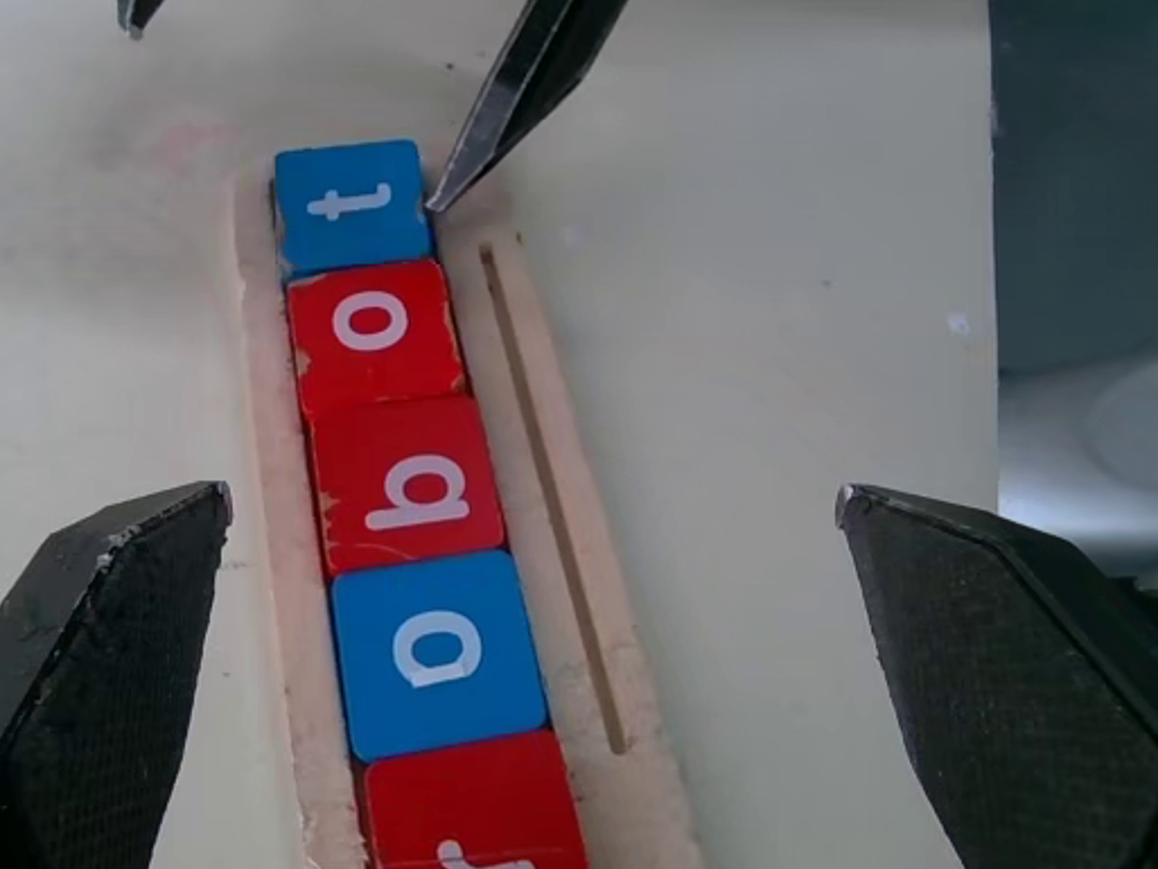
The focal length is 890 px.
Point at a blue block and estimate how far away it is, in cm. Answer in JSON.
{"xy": [434, 635], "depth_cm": 14.5}
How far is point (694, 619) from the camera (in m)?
0.16
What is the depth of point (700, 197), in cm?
20.1
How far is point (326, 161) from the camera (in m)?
0.18
